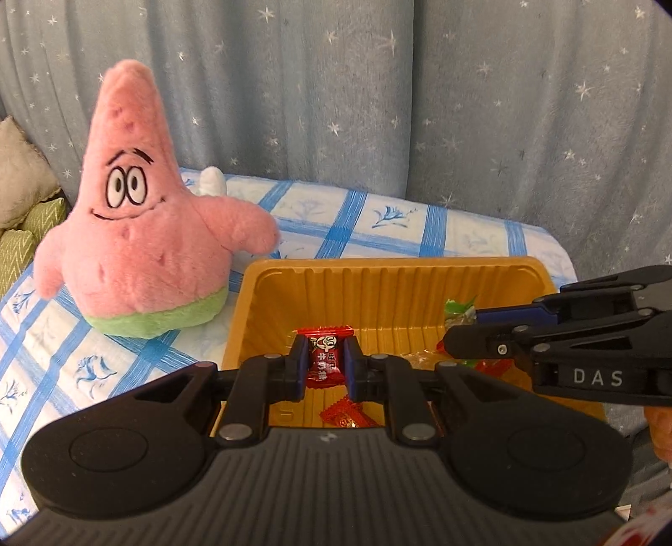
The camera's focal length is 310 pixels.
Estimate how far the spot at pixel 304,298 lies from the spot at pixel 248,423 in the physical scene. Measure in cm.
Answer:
21.0
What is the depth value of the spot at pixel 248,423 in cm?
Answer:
6.2
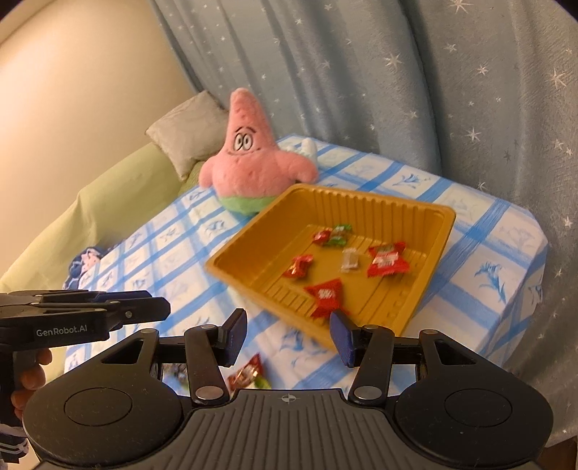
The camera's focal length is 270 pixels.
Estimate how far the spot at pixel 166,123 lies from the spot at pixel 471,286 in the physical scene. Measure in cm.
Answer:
154.0
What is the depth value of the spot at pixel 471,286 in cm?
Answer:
26.9
